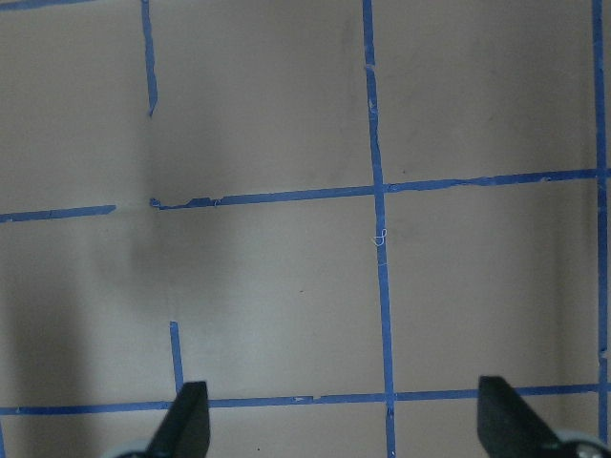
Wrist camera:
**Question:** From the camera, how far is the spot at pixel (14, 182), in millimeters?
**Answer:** The depth of the spot at pixel (14, 182) is 521 mm.

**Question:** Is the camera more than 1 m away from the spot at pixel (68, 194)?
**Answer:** no

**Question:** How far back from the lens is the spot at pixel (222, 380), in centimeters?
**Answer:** The range from the camera to the spot at pixel (222, 380) is 52.6 cm.

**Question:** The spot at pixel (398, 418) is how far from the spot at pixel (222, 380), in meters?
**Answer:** The 3D distance between the spot at pixel (222, 380) and the spot at pixel (398, 418) comes to 0.210 m.

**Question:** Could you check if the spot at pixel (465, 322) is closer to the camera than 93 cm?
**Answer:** yes

